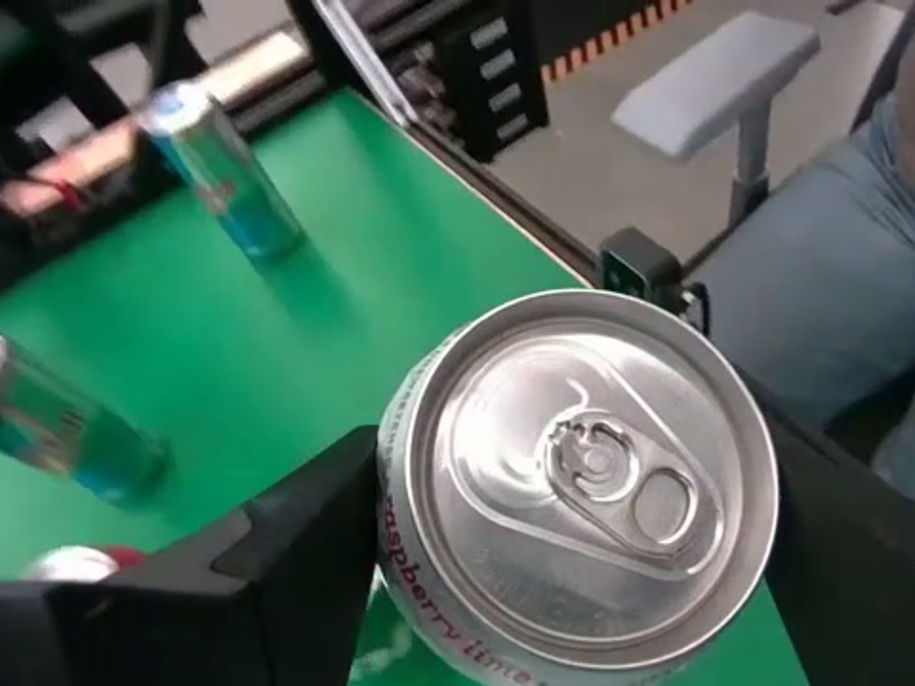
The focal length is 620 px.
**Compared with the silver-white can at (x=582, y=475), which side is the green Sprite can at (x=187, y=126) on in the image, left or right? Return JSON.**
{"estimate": "left"}

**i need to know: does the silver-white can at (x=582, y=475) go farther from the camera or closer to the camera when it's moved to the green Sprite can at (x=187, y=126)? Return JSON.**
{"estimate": "farther"}

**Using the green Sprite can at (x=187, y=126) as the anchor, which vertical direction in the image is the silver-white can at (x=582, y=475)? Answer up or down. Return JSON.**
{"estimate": "down"}

